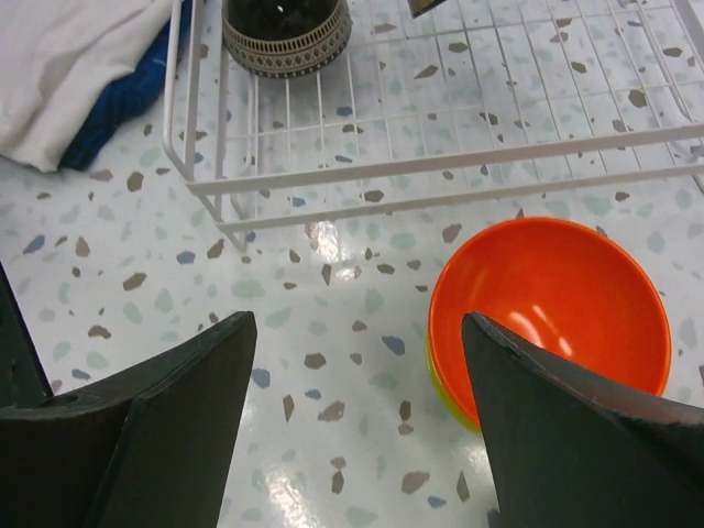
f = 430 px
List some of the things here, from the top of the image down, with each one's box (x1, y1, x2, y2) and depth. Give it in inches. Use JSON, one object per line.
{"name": "white wire rack", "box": [163, 0, 704, 251], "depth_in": 15.9}
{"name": "black cup", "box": [222, 0, 352, 78], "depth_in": 13.2}
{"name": "orange bowl", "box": [429, 218, 671, 427], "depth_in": 9.0}

